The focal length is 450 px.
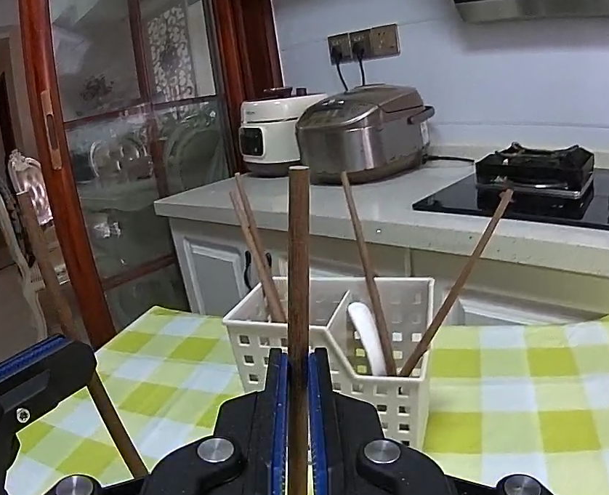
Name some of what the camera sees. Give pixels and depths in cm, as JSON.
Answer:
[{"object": "white spoon", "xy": [365, 333], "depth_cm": 35.4}]

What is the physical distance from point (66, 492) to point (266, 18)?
5.389 feet

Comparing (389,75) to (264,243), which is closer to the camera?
(264,243)

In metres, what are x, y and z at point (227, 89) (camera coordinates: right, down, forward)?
(-0.275, -0.565, 1.522)

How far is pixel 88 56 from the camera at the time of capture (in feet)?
3.759

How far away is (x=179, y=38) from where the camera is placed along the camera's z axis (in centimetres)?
138.2

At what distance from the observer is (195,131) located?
1.505 meters

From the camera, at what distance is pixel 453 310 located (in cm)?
70.1

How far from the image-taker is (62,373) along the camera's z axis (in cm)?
14.0

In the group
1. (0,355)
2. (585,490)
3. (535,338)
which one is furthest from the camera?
(0,355)

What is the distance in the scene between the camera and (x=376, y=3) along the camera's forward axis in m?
1.192

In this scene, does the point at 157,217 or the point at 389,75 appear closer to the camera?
the point at 389,75

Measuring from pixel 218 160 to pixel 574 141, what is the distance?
1187 mm

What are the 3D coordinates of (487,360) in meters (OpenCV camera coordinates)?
(0.208, 0.127, 0.468)

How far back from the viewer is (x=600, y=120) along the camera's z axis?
0.888 m

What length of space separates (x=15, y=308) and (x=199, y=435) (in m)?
3.227

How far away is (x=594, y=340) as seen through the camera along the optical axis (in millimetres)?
454

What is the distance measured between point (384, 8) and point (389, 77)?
21.5 cm
